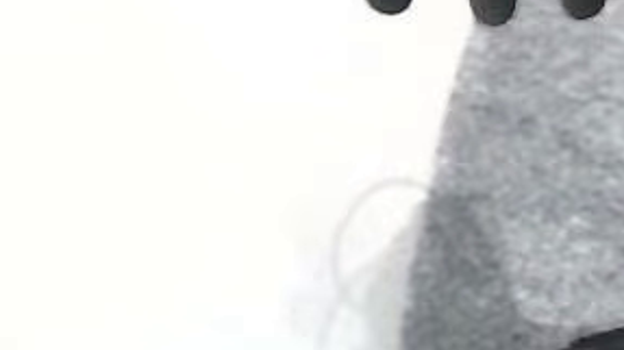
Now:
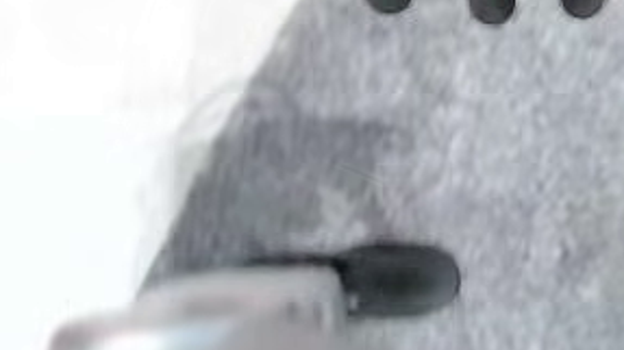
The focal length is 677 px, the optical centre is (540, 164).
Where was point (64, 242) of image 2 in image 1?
out of view
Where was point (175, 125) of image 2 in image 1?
[367, 272]
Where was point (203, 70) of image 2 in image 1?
[378, 212]
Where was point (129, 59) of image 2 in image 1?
[311, 222]
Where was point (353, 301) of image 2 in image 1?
out of view
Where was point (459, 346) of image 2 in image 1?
out of view
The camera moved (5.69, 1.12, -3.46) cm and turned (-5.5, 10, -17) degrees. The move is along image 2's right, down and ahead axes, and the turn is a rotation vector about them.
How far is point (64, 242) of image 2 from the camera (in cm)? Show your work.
Match in image 1: out of view, so can't triangulate
Depth ≈ 59.3 cm
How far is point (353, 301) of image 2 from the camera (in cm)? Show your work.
Match in image 1: out of view, so can't triangulate
Depth ≈ 59.3 cm
